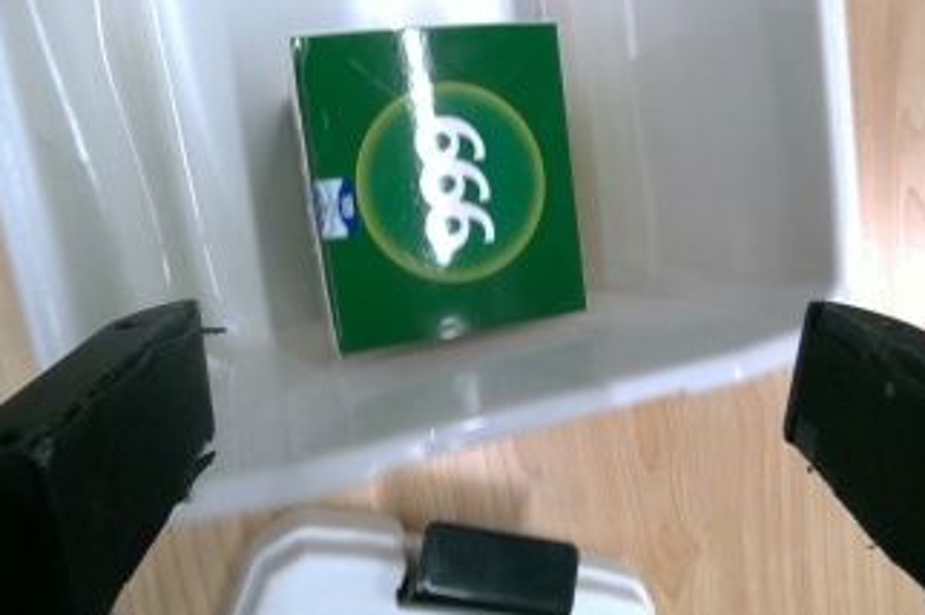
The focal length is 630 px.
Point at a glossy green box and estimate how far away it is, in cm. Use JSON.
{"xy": [429, 104], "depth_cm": 16.6}
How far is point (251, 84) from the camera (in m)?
0.232
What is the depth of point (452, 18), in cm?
24.8
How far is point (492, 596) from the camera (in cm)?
23.6
